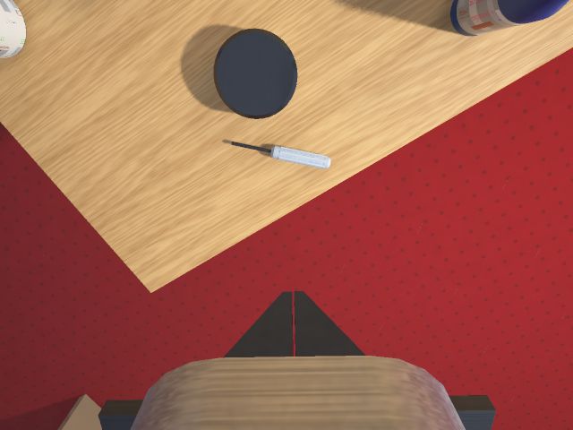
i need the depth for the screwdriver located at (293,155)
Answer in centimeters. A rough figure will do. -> Estimated at 40 cm.
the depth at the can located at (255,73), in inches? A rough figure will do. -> Roughly 14 in.
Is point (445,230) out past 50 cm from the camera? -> yes
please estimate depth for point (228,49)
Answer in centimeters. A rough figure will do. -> Estimated at 35 cm.
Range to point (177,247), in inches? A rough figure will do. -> I'd say 18 in.
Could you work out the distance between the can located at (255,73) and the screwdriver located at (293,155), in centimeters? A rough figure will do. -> Approximately 10 cm.
